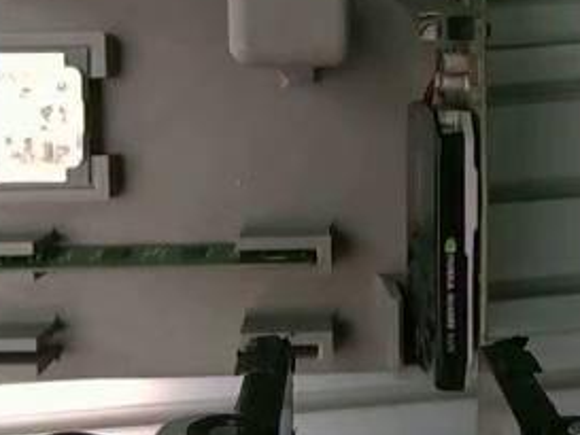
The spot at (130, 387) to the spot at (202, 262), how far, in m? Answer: roughly 0.08 m
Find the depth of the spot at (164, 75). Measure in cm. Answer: roughly 33 cm
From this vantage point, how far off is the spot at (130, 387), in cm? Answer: roughly 36 cm
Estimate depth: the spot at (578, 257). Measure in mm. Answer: roughly 340 mm
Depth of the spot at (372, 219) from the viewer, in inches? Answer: roughly 13 in
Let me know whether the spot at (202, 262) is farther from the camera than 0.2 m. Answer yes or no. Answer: yes
